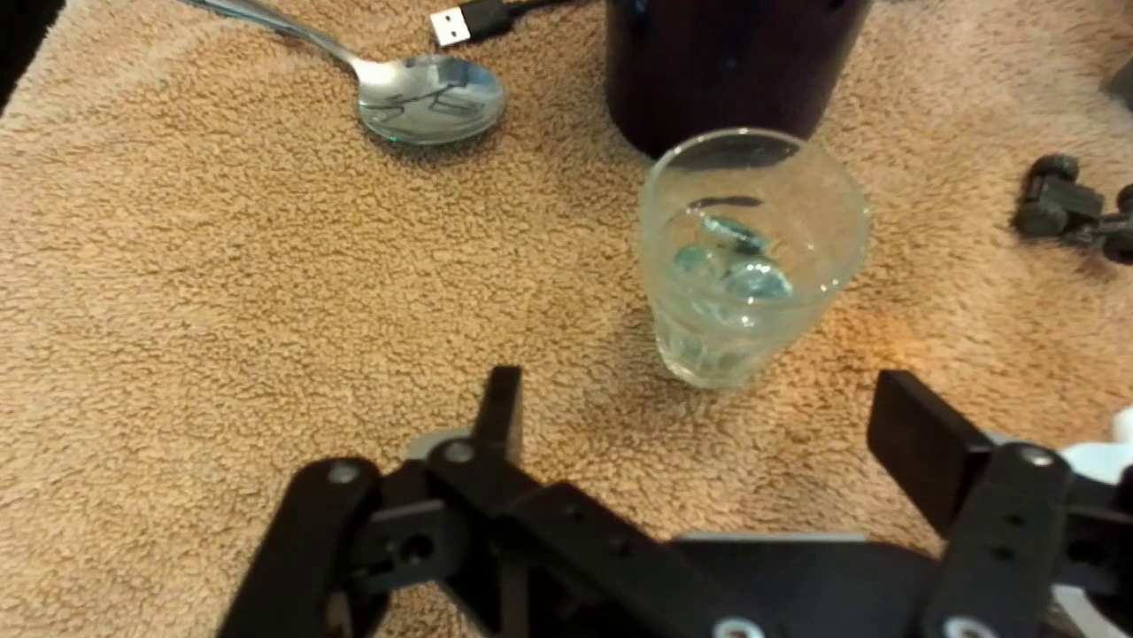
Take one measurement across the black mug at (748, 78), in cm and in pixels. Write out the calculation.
True size ≈ 7.5 cm
Opposite edges: (606, 78), (837, 78)
Size in pixels = 837 - 606 = 231 px
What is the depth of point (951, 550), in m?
0.084
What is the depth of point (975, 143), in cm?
22.7
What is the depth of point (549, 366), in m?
0.193
